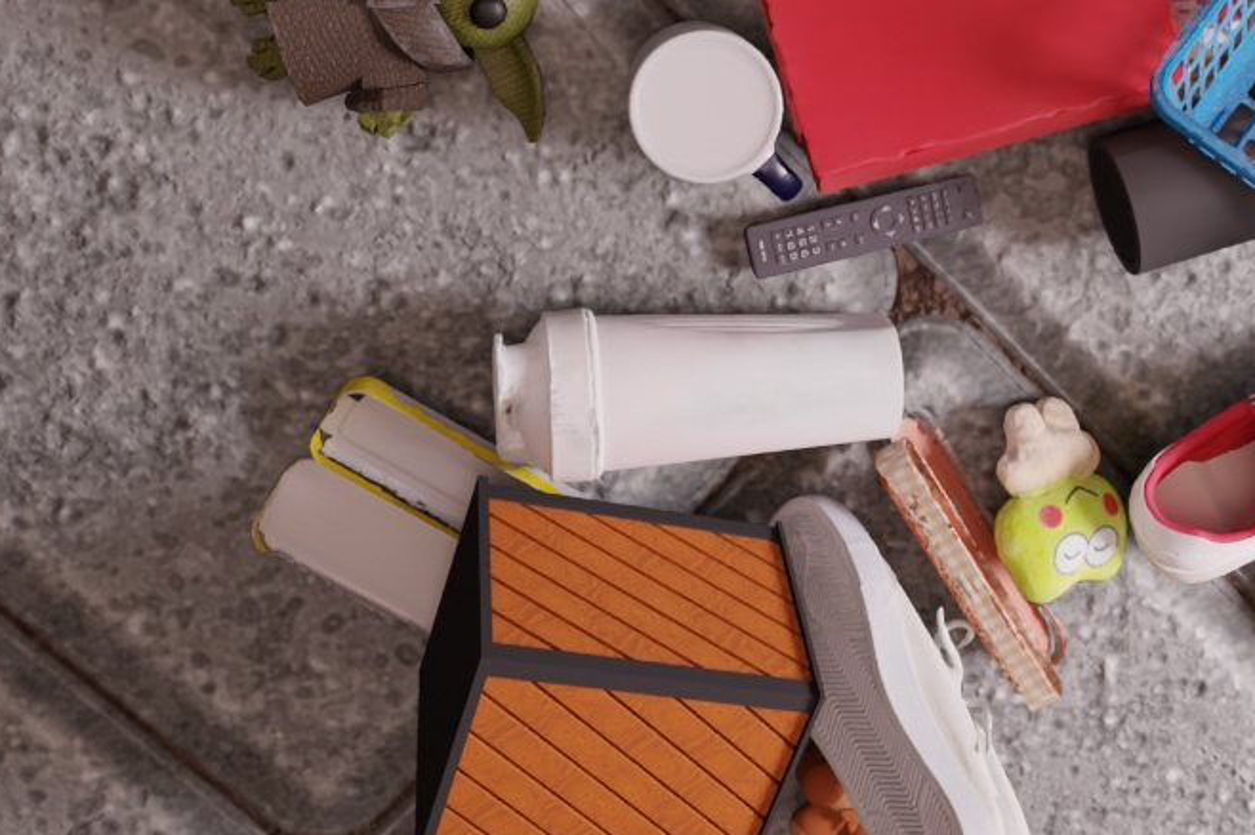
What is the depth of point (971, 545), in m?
0.997
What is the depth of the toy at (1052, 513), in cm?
102.3
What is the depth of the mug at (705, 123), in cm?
93.9
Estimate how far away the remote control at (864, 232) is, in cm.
100.2
